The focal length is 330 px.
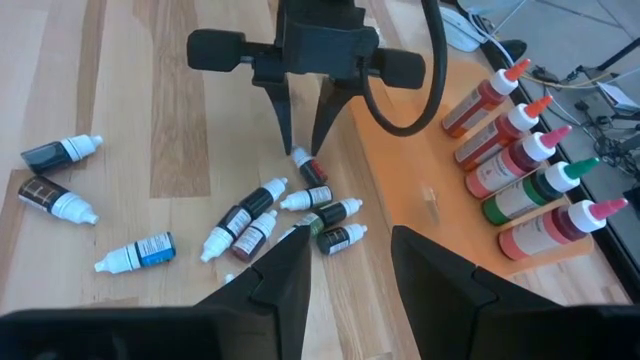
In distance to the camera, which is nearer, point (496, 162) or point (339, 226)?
point (339, 226)

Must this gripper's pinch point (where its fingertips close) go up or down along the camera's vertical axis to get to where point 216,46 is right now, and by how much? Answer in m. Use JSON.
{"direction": "up", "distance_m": 0.116}

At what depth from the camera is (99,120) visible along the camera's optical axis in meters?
0.27

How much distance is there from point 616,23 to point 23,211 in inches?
175.66

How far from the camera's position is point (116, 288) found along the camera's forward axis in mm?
217

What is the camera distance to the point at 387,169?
1.180 feet

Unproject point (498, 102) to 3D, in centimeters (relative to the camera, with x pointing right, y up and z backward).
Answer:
(20.5, 9.1, -37.2)

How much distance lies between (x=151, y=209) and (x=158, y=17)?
0.23 meters

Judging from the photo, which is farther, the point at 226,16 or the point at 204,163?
the point at 226,16

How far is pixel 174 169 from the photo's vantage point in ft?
0.89

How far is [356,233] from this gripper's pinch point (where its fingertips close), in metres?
0.18

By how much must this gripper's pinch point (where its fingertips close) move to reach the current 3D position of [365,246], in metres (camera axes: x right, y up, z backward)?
(0.031, -0.042, -0.193)

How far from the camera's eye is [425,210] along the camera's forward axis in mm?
350

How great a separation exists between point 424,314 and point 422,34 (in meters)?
0.55

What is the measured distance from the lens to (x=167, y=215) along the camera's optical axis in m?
0.25

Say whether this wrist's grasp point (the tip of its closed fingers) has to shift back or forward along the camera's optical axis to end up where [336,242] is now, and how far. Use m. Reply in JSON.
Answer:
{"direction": "forward", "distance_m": 0.164}

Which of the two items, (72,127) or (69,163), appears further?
(72,127)

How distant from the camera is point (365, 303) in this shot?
0.904 feet

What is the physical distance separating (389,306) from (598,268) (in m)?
0.32

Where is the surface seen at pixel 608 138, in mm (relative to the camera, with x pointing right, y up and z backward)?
(2190, 328, -2446)

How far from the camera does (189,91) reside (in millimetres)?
316

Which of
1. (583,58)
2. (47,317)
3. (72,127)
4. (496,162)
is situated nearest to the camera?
(47,317)

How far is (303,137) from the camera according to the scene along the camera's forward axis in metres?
0.34

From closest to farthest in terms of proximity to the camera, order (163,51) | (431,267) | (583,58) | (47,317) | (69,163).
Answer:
1. (47,317)
2. (431,267)
3. (69,163)
4. (163,51)
5. (583,58)

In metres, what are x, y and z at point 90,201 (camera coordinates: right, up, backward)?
(-0.169, -0.015, -0.236)

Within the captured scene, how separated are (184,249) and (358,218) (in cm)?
15.7

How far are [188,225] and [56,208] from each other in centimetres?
8.4
